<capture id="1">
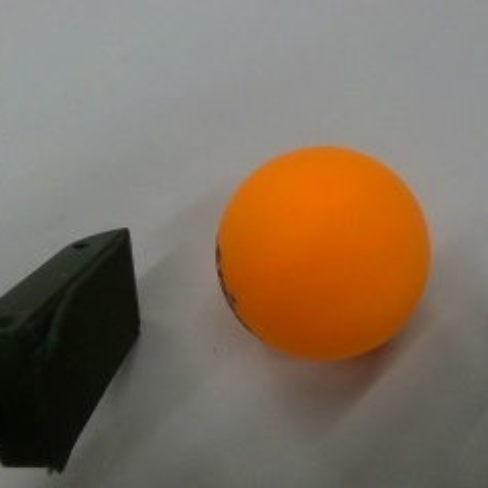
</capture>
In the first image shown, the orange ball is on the right.
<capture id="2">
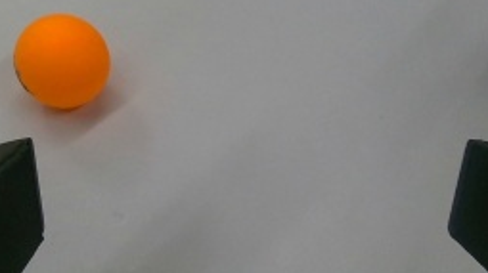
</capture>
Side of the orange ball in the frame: left.
